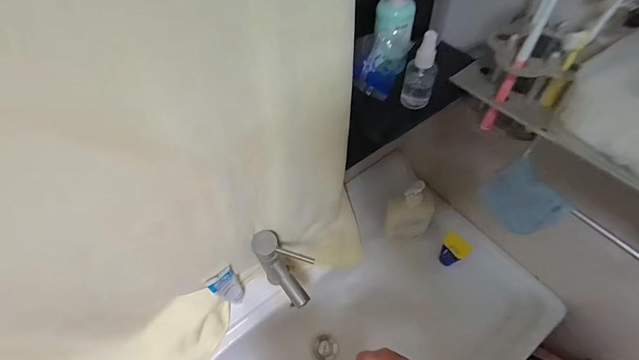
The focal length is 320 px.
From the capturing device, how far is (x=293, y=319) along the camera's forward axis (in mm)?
745

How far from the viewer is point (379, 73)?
17.18 inches

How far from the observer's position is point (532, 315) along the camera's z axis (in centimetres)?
62.0

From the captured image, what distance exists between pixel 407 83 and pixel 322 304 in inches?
21.59

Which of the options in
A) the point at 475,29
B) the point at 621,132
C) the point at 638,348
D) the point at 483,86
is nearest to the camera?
the point at 621,132

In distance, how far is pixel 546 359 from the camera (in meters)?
0.69

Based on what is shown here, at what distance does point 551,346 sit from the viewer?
26.27 inches

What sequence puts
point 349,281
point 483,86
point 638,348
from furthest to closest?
point 349,281 > point 638,348 > point 483,86

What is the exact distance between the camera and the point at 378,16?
42.0 cm

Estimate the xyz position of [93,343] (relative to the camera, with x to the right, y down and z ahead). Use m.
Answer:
(-0.352, 0.255, 0.496)

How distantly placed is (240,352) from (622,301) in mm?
717

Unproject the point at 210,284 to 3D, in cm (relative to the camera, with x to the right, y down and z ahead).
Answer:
(-18.3, 17.6, 53.7)

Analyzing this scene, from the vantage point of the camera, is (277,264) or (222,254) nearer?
(222,254)

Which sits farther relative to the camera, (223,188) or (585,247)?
(585,247)

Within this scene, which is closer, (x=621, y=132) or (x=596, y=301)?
(x=621, y=132)

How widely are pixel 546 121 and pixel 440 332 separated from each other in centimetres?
52.3

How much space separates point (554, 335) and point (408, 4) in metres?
0.70

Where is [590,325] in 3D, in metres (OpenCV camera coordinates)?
(0.495, 0.265, 0.582)

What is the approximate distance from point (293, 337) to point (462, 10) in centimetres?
72.3

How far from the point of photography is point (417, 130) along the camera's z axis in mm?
773

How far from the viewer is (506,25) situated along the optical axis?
0.43 m

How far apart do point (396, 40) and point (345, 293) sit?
56.7 cm

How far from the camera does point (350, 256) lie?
75.8 centimetres
